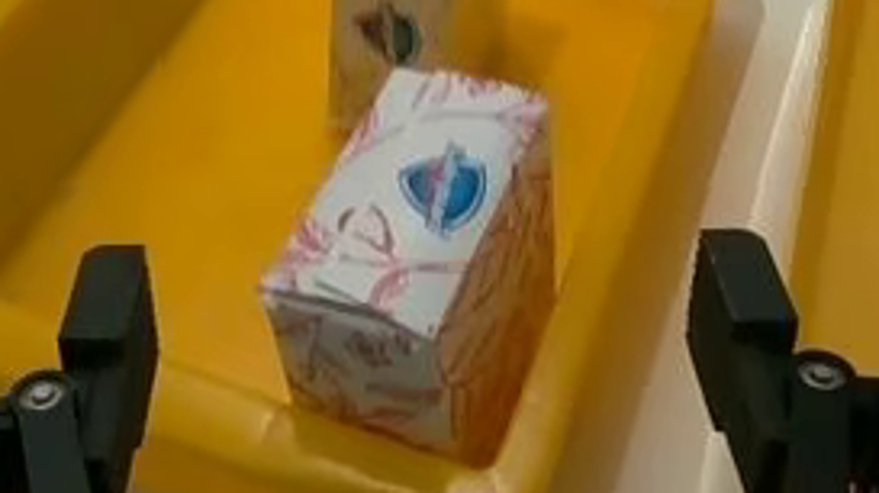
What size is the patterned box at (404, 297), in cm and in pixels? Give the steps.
Real size ≈ 7.0 cm
Edge pixels: (363, 423), (477, 81)
Size in pixels = √((477 − 363)² + (423 − 81)²) = 360 px
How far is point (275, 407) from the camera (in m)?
0.249
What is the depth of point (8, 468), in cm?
15.2
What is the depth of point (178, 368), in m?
0.257
